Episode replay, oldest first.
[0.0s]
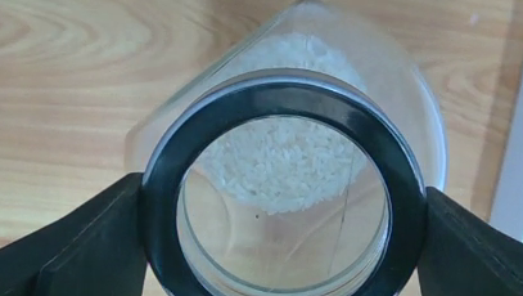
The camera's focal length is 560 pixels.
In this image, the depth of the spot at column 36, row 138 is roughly 31.5 centimeters.
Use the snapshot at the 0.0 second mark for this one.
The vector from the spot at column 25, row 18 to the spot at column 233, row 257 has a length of 22.3 centimeters.
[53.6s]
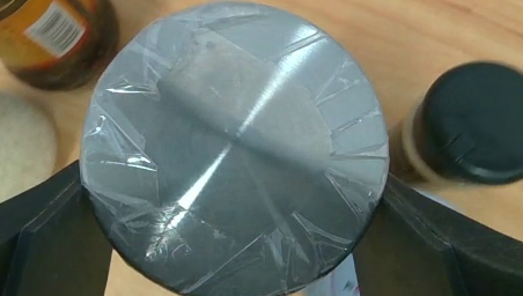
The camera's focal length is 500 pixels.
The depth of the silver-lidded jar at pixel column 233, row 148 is 10.8 centimeters.
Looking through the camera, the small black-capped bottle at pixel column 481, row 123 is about 16.1 centimeters away.
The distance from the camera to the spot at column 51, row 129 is 26.5 centimeters.
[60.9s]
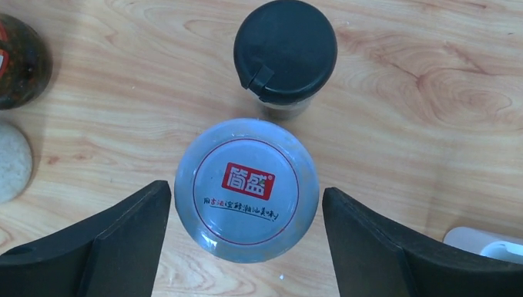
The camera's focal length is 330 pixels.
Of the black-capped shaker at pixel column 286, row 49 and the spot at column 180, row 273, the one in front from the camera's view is the black-capped shaker at pixel column 286, row 49.
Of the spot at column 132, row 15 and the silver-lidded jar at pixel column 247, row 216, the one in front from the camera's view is the silver-lidded jar at pixel column 247, row 216.
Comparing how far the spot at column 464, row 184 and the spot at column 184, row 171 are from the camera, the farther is the spot at column 464, row 184.
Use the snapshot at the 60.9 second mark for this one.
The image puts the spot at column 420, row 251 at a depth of 7.8 centimeters.
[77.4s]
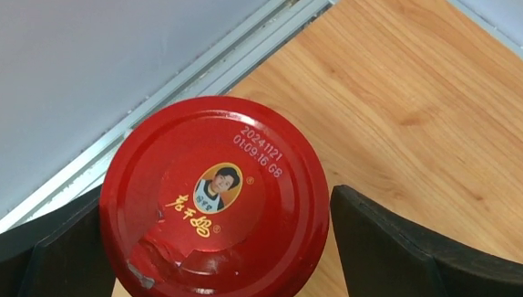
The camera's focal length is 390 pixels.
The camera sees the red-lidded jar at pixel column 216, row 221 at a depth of 11.6 centimeters.
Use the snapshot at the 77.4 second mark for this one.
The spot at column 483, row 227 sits 24.0 centimeters from the camera.
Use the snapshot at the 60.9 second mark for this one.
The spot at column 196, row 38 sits 23.6 centimeters from the camera.
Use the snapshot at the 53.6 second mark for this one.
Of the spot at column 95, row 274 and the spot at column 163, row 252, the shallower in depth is the spot at column 163, row 252.
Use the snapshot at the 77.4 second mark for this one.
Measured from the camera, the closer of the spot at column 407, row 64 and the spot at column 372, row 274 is the spot at column 372, row 274.
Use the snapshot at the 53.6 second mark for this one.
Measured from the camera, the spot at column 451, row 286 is 8.1 centimeters away.
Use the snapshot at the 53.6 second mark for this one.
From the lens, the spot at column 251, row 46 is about 11.3 centimeters away.
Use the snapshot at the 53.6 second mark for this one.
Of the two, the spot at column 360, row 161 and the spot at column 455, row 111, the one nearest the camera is the spot at column 360, row 161.
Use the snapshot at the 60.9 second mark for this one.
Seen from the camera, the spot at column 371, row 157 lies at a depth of 23.1 centimeters.
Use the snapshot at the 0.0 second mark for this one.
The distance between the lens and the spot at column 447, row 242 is 10.5 centimeters.
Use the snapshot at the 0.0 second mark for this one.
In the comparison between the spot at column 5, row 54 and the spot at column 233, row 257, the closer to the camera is the spot at column 233, row 257.
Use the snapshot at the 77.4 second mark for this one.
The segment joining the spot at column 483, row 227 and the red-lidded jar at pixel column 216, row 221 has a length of 19.1 centimeters.
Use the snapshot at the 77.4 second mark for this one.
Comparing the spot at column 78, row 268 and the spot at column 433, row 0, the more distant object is the spot at column 433, row 0.
